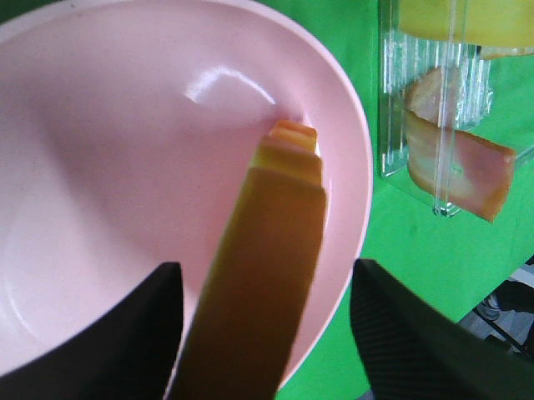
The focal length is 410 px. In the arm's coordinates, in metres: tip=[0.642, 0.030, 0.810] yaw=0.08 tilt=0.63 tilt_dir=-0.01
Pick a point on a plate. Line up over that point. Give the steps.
Plate: pixel (138, 103)
Where the gripper would land: (163, 200)
Offset right in the picture ≈ -0.008 m
Offset up in the picture ≈ 0.042 m
Picture right, in the arm's axes = (cos(yaw), sin(yaw)) = (cos(0.08), sin(0.08)) = (0.997, 0.080)
Picture up, in the arm's axes = (-sin(yaw), cos(yaw)) = (-0.080, 0.997)
Move = offset right × picture right + offset up × picture up = -0.008 × (0.997, 0.080) + 0.042 × (-0.080, 0.997) = (-0.011, 0.041) m
New position = tip + move = (0.642, 0.030) + (-0.011, 0.041) = (0.631, 0.071) m
Length of the move = √((-0.011)² + 0.041²) = 0.042 m
Lined up before moving (within 0.02 m)? 0.042 ≥ 0.02, so no
